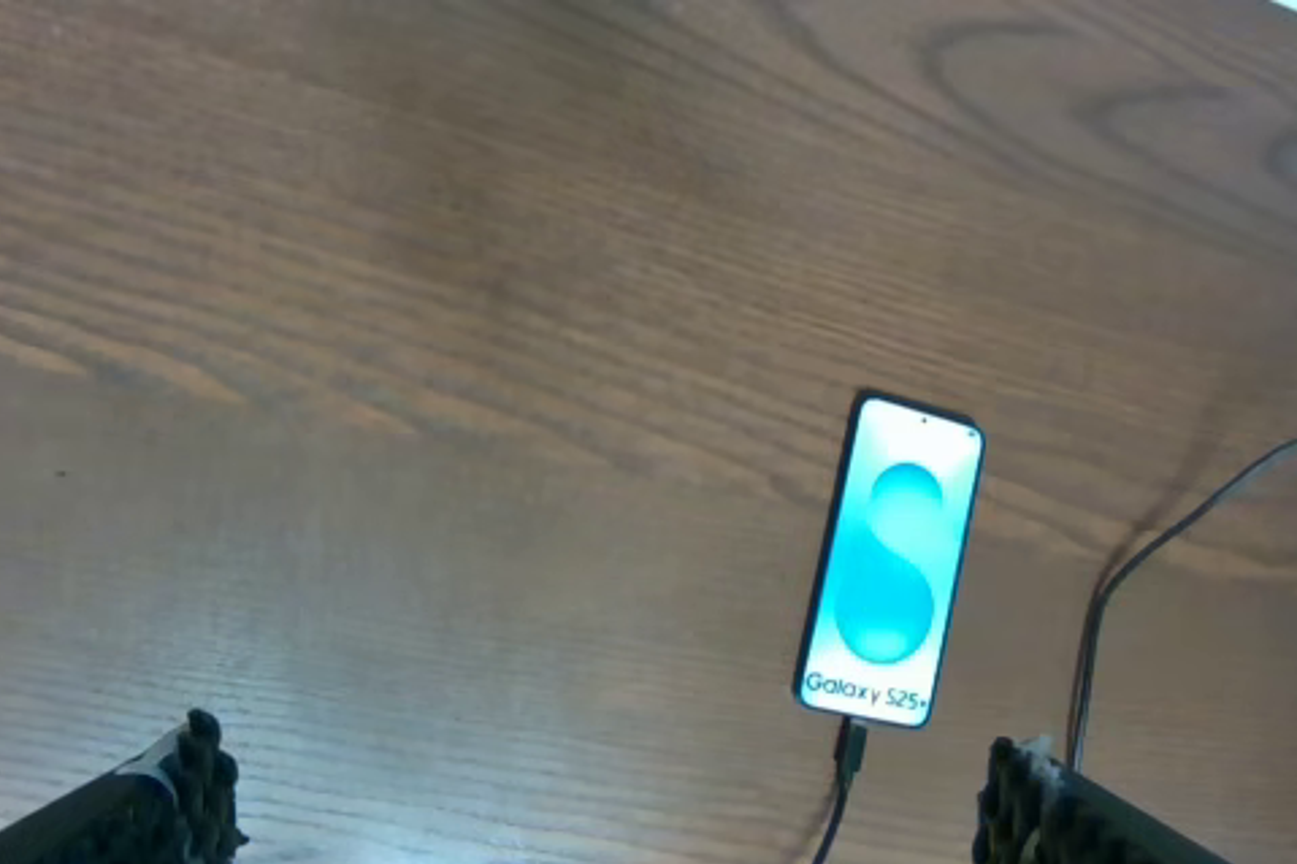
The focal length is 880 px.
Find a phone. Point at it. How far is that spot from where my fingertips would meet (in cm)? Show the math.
Where the fingertips would meet: pixel (605, 800), depth ≈ 9.5 cm
Phone: pixel (867, 667), depth ≈ 43.8 cm
Ahead = object depth − fingertip depth = 43.8 − 9.5 = 34.3 cm
Right of the fingertips ≈ 12.7 cm
Down from the fingertips ≈ 5.5 cm
Straight-line distance = √(ahead² + right² + down²) = √(34.3² + 12.7² + 5.5²) = 37.0 cm
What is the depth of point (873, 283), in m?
0.449
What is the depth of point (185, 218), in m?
0.363
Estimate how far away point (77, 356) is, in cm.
35.1
